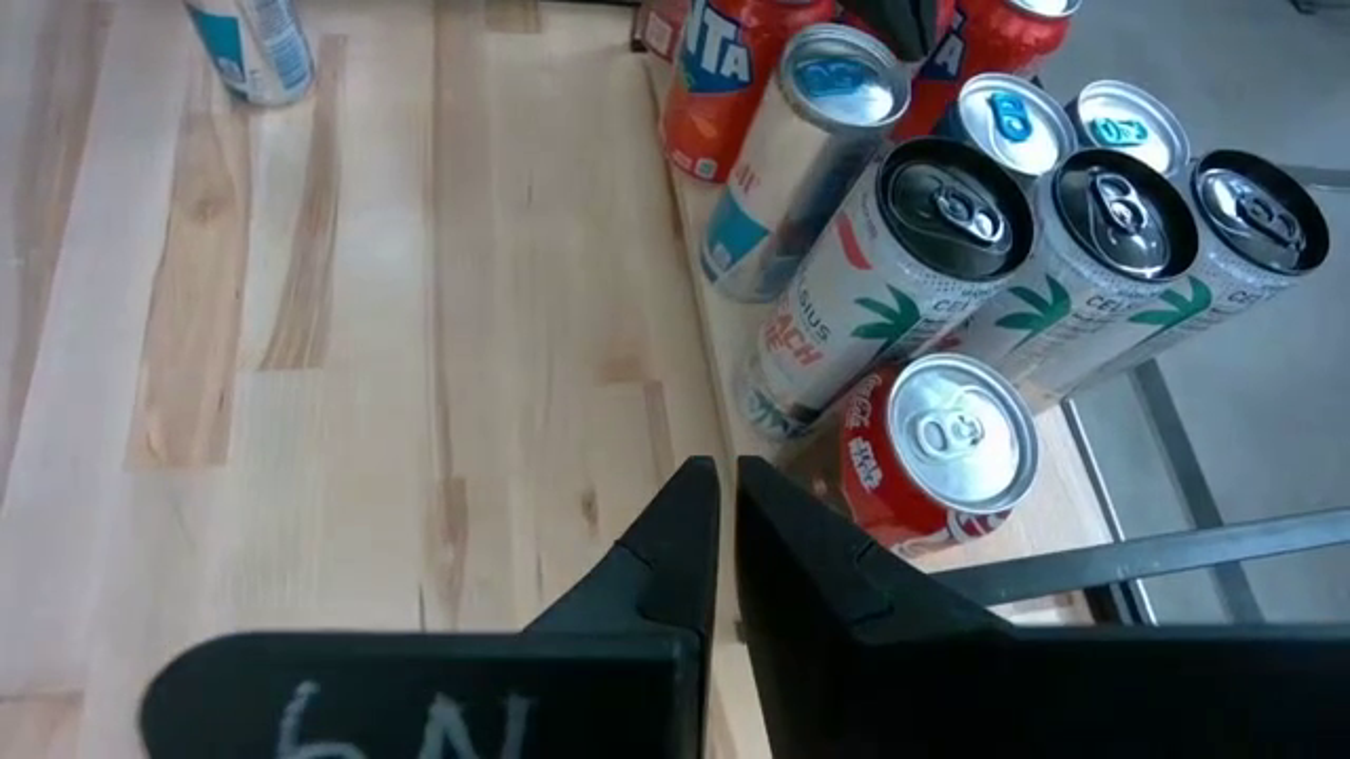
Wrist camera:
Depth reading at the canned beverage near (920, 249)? Looking through the camera, the canned beverage near (920, 249) is about 20.5 cm away.
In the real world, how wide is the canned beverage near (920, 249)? Measured across, the canned beverage near (920, 249) comes to 5.3 cm.
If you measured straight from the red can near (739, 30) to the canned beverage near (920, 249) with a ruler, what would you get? The distance from the red can near (739, 30) to the canned beverage near (920, 249) is 15.3 cm.
